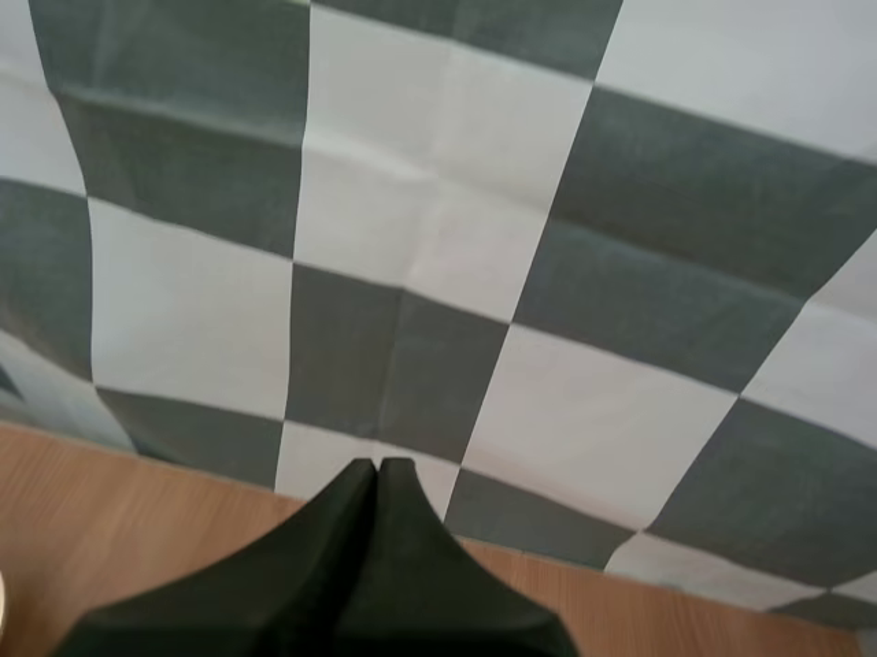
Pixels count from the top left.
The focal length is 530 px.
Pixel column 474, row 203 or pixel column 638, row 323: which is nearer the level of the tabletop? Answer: pixel column 638, row 323
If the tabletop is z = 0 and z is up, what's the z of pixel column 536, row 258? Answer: around 280mm
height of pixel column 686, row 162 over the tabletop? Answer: around 361mm
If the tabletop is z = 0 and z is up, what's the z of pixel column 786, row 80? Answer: around 408mm
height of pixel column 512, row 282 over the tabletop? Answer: around 259mm
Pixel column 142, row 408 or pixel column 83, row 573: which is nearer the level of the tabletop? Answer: pixel column 83, row 573
